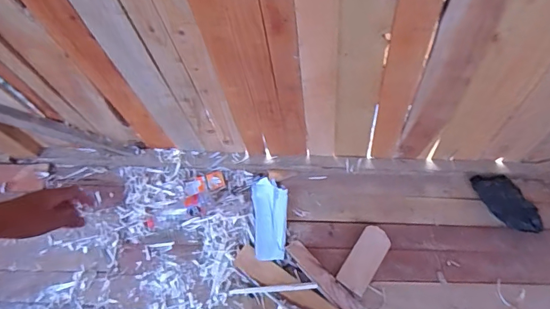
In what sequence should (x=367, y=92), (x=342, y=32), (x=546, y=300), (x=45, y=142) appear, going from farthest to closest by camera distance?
(x=45, y=142) → (x=546, y=300) → (x=367, y=92) → (x=342, y=32)

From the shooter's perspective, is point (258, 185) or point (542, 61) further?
point (258, 185)

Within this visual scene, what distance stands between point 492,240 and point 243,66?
3.209 ft

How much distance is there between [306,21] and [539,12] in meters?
0.474

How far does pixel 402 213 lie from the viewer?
4.484ft

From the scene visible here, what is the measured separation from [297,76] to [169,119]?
1.469ft

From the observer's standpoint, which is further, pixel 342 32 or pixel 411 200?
pixel 411 200

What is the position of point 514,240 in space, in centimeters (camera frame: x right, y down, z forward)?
(78.5, 28.2, 130.3)

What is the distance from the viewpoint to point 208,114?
1.219m

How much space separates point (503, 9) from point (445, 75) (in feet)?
0.744

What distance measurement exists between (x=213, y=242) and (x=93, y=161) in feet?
1.567

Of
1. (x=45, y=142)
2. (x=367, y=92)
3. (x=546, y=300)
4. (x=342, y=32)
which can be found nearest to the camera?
(x=342, y=32)

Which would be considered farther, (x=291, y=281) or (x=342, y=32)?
(x=291, y=281)

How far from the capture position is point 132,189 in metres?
1.423

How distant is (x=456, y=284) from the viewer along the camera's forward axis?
1.266m

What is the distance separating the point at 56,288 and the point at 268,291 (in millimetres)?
612

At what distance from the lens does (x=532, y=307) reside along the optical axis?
1.216m

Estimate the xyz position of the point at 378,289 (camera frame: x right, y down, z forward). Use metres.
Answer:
(0.320, 0.413, 1.277)

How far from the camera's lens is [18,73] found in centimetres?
109.2

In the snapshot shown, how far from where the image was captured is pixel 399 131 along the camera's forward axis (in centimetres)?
124.9

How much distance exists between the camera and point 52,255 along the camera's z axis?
4.460ft

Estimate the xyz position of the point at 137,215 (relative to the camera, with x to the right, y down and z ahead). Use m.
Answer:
(-0.424, 0.187, 1.386)

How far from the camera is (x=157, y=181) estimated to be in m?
1.424
